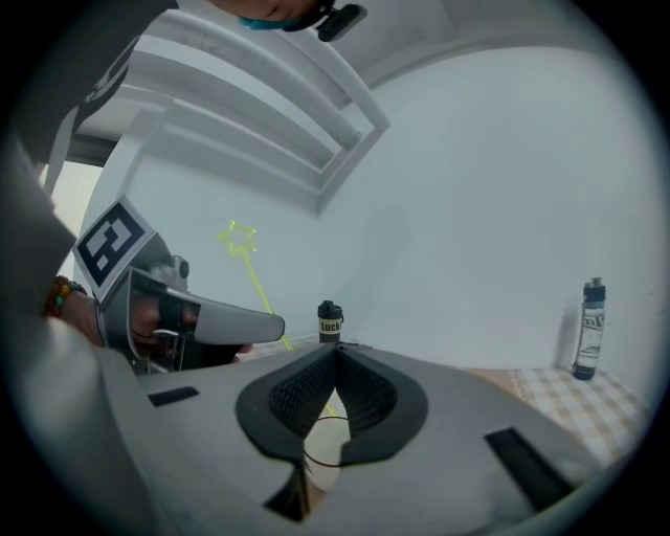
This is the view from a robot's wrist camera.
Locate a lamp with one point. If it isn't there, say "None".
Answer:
None
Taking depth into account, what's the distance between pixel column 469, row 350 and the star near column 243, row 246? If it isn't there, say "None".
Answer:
36.6 inches
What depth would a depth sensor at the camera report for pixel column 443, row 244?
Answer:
19.0 inches
